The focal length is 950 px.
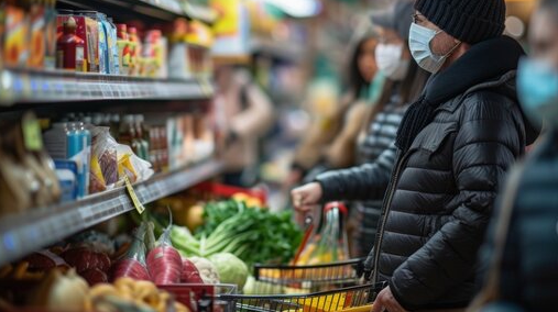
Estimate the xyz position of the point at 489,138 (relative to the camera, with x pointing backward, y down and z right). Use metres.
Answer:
(-3.56, -0.06, 0.79)

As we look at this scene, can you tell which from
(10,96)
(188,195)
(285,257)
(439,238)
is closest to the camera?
(10,96)

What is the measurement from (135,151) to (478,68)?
1.77 meters

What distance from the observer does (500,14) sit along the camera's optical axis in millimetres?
3928

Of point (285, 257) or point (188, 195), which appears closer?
point (285, 257)

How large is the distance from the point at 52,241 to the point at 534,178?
56.3 inches

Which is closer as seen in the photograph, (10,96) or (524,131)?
(10,96)

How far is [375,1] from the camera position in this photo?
1776 centimetres

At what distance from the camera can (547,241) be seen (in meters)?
2.46

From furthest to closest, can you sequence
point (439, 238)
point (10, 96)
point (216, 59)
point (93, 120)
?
point (216, 59), point (93, 120), point (439, 238), point (10, 96)

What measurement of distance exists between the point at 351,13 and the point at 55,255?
1509cm

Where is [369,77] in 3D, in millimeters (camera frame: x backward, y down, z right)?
(-7004, -582, 668)

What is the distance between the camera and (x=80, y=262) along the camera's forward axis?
377 cm

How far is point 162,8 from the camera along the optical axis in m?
4.82

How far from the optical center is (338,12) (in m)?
16.7

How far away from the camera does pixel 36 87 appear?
9.70ft

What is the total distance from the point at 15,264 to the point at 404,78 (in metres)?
2.67

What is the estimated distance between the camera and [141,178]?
435 cm

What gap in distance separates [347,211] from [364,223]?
357mm

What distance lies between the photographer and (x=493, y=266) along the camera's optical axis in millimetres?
2551

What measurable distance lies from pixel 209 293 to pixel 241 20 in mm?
4166

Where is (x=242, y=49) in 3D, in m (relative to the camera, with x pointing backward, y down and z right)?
(-7.30, -0.82, -0.28)

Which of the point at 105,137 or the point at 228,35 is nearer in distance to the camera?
the point at 105,137
